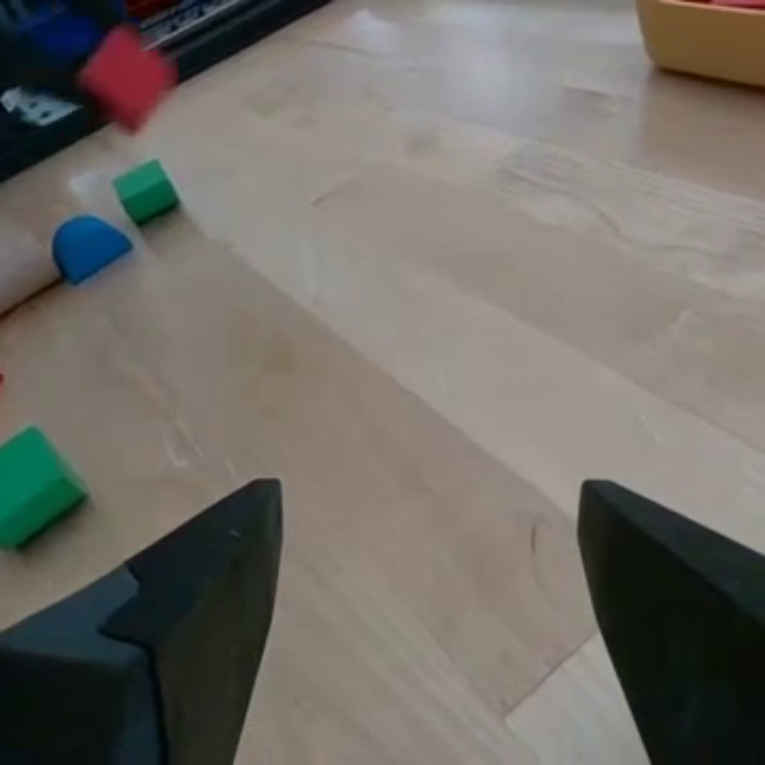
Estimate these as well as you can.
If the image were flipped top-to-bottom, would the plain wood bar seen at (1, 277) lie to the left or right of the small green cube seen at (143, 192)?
left
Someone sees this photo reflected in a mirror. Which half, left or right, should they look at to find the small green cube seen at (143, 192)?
right
